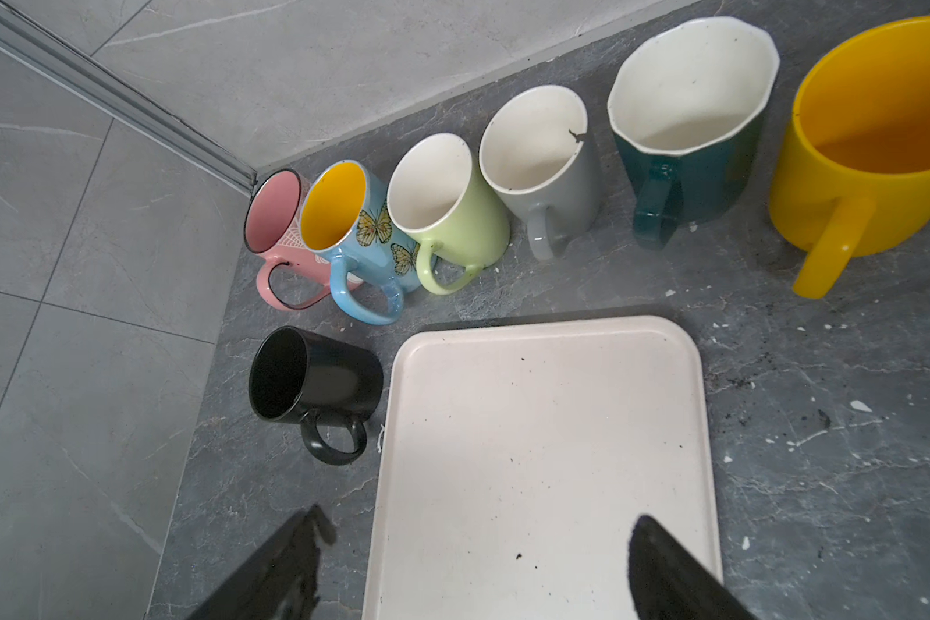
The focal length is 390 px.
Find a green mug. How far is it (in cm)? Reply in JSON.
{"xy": [448, 226], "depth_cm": 30.0}
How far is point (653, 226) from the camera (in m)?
0.229
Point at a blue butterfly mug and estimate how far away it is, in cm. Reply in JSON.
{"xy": [332, 218], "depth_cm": 38.6}
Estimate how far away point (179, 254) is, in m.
0.633
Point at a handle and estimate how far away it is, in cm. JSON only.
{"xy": [833, 250], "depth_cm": 19.4}
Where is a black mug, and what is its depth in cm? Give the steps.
Location: (313, 376)
Edge pixels: (250, 375), (371, 414)
Apparent span = sqrt((371 - 250)**2 + (414 - 375)**2) = 127 px
Actual span ~ 11.7 cm
Depth = focal length * actual span / apparent span = 390 * 11.7 / 127 = 35.9 cm
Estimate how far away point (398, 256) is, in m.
0.372
